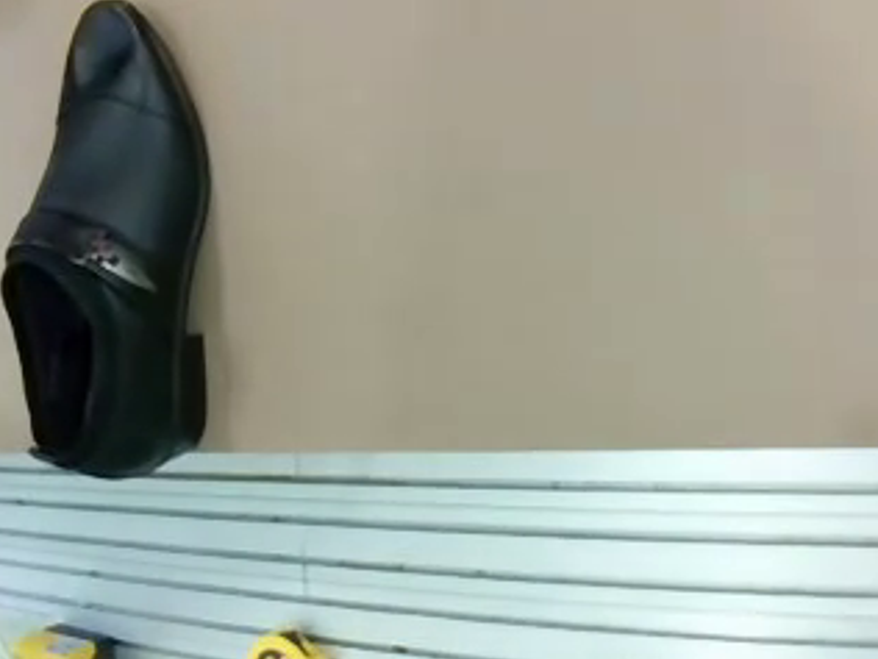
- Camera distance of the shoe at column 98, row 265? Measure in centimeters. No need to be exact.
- Depth: 52 cm.
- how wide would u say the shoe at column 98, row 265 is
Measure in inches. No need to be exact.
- About 4 in, judging by the image.
